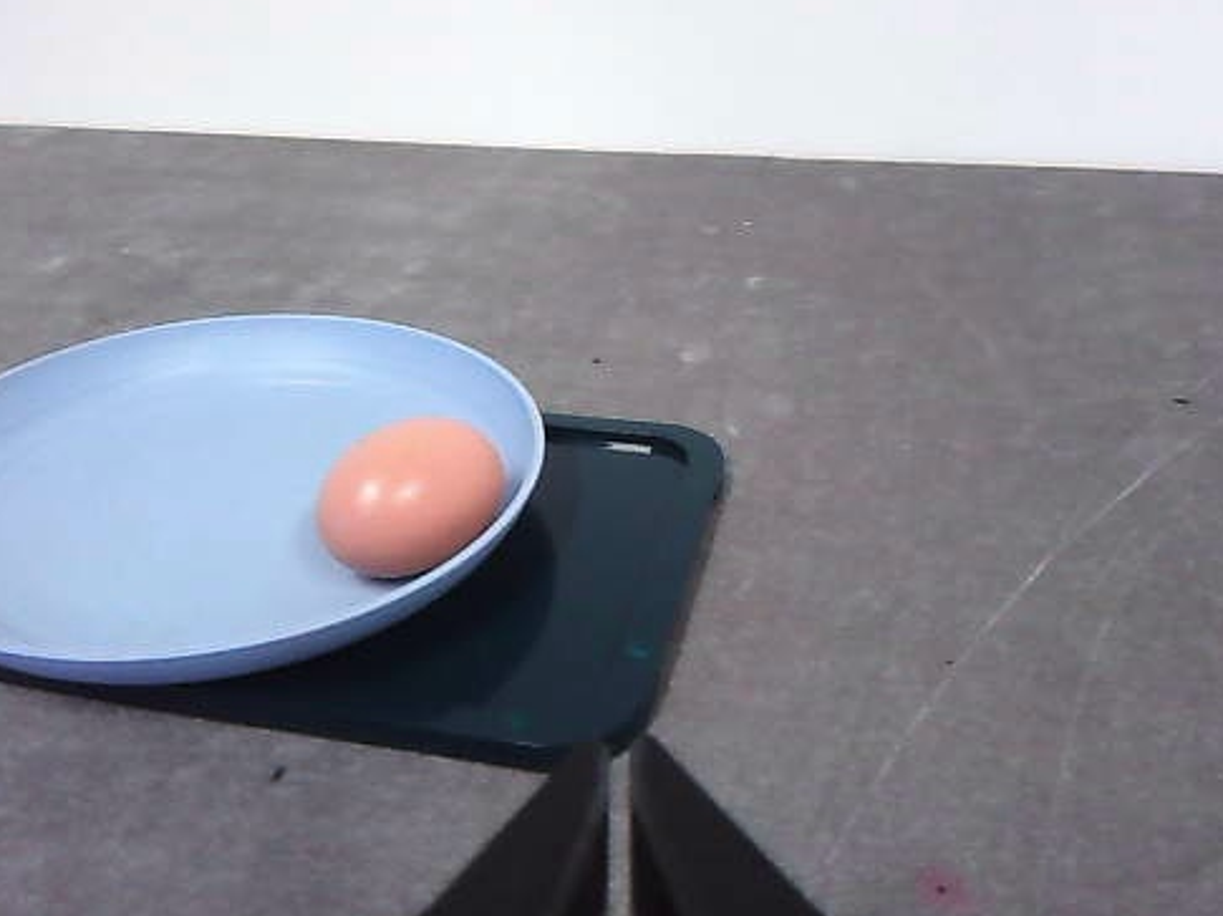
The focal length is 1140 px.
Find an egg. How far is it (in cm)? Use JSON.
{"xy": [412, 498], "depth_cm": 31.2}
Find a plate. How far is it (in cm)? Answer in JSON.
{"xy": [92, 513], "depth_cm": 36.1}
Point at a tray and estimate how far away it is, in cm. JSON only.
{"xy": [571, 627], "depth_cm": 32.0}
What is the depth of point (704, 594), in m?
0.338
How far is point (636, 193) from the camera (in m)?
0.648
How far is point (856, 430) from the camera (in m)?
0.419
